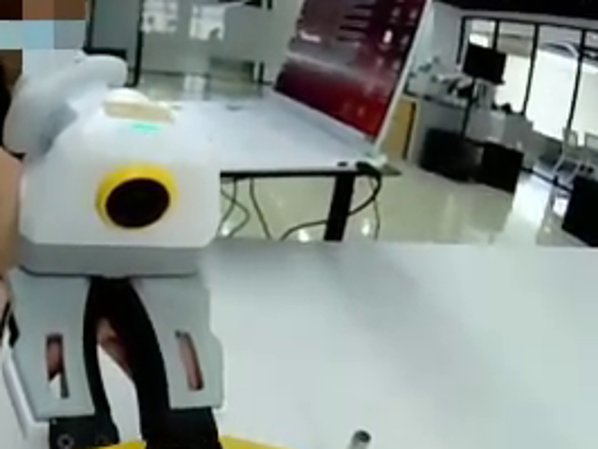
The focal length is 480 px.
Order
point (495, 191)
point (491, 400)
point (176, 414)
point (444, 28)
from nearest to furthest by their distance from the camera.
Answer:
point (176, 414) < point (491, 400) < point (495, 191) < point (444, 28)

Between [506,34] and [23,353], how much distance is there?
6.647 metres

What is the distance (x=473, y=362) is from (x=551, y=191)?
531.1 centimetres

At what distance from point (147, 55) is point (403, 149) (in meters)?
3.113

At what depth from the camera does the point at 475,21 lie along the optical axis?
18.871ft

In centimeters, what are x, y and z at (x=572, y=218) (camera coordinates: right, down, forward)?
(276.7, -6.9, 419.6)

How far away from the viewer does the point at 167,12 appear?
511.4 cm

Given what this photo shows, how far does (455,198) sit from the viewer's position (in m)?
4.354

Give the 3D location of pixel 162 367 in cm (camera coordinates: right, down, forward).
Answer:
(-5.2, 5.7, 17.7)

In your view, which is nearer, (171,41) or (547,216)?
(547,216)

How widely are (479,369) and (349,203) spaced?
15.55 inches

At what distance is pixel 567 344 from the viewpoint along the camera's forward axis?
1.815ft

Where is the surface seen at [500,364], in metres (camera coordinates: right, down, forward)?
(0.233, 0.149, 0.485)

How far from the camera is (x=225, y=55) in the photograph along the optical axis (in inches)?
211.97

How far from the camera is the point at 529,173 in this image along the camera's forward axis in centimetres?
543.4

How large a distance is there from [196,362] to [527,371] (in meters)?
0.439

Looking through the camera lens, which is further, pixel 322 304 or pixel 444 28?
pixel 444 28

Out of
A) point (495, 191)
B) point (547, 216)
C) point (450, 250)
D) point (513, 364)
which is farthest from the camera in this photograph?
point (495, 191)

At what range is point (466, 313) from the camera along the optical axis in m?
0.584

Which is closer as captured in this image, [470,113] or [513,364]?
[513,364]

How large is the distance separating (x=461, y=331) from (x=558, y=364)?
0.455ft

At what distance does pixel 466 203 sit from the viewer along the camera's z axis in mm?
4315

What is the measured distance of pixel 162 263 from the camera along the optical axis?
189 millimetres
